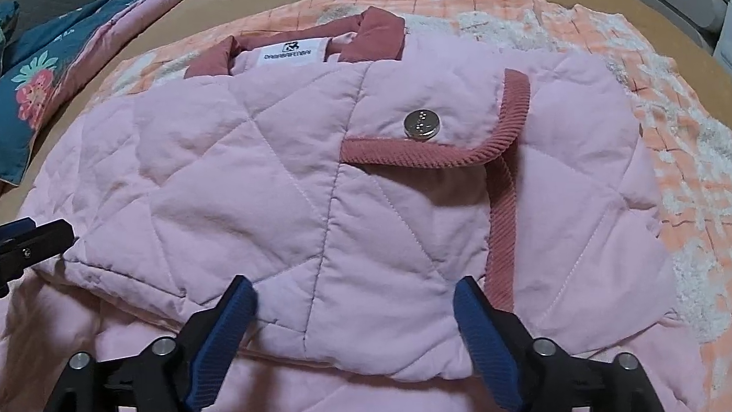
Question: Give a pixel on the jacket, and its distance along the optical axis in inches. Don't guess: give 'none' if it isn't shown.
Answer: <262, 191>, 4.9 inches

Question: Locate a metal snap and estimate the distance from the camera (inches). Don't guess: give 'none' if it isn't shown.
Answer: <422, 124>, 4.7 inches

